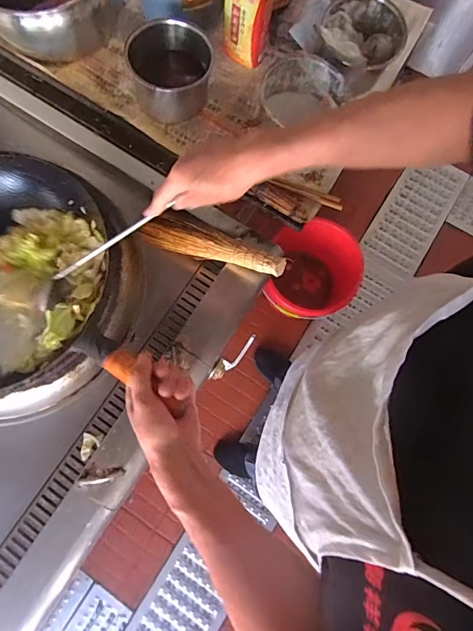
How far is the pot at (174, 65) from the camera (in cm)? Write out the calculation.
Opposite edges: (168, 19), (168, 124)
Physical size ≈ 19.4 cm
Size in pixels = 124 - 19 = 105 px
Focal length ≈ 410 px
Depth = focal length * physical size / size in pixels = 410 * 19.4 / 105 = 75.8 cm
